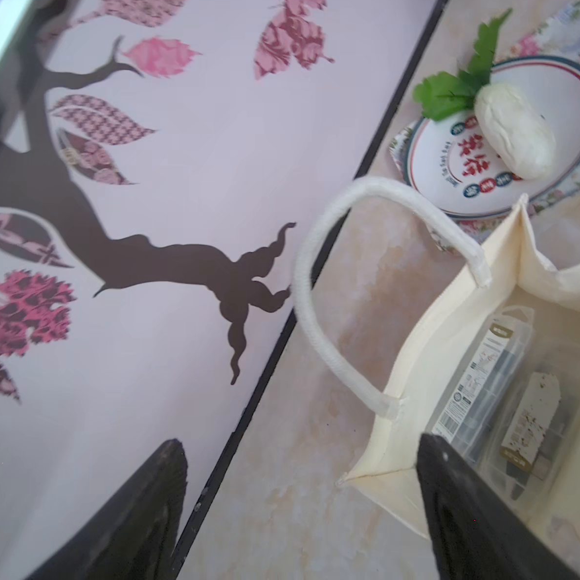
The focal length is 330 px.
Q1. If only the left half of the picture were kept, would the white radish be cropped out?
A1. Yes.

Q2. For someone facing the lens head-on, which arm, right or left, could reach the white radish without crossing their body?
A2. Left.

